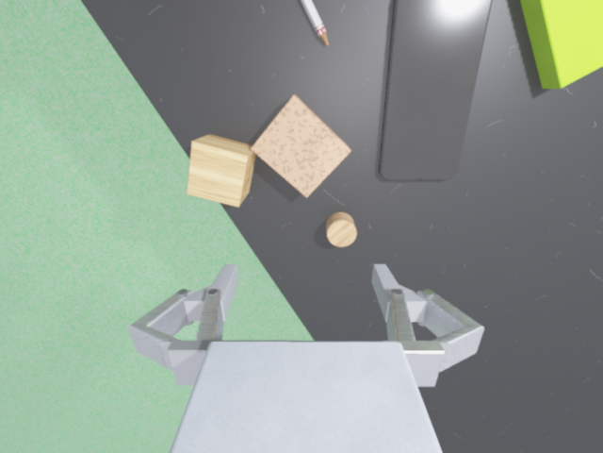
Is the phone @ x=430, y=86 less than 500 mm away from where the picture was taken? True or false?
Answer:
true
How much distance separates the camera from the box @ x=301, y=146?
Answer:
258 mm
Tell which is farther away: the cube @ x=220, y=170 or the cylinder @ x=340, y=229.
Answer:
the cylinder
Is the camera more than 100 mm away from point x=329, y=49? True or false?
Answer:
true
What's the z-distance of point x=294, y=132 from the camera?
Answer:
254 mm
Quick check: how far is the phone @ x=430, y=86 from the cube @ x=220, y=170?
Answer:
192 mm
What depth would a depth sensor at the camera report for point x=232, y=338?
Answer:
1477 mm
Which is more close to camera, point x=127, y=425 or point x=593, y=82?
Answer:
point x=593, y=82
